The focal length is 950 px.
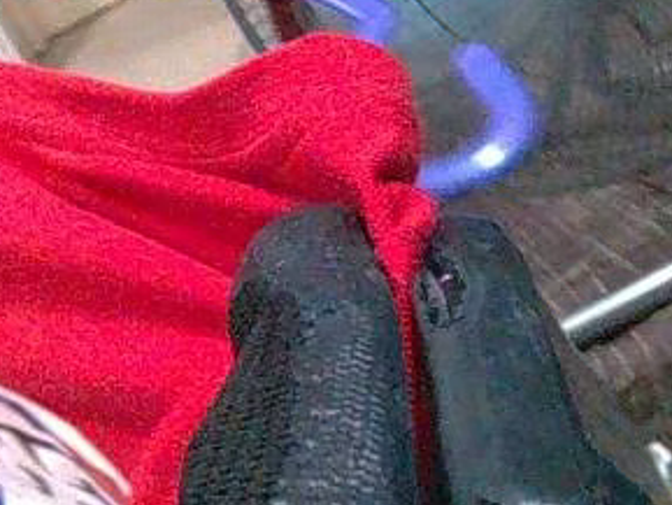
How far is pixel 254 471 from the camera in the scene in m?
0.06

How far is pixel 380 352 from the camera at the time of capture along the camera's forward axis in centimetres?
6.7

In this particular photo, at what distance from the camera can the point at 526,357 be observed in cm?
6.8

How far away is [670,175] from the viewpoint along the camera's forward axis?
0.74m

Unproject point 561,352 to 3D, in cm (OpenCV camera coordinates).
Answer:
(1.6, 0.7, 7.0)

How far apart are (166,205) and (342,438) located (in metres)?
0.07

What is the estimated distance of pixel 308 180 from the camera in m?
0.10

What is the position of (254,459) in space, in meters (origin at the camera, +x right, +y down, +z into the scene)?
(-0.005, 0.013, 0.062)

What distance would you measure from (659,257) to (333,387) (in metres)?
0.67

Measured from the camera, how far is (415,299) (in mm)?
77

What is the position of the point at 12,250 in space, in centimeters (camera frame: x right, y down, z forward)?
(-4.8, 0.0, 13.9)

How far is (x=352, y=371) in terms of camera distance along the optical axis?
0.214 feet

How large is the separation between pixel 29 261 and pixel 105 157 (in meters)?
0.02

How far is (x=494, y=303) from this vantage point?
73mm

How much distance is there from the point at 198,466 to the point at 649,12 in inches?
24.44

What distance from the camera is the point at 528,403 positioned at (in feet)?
0.21
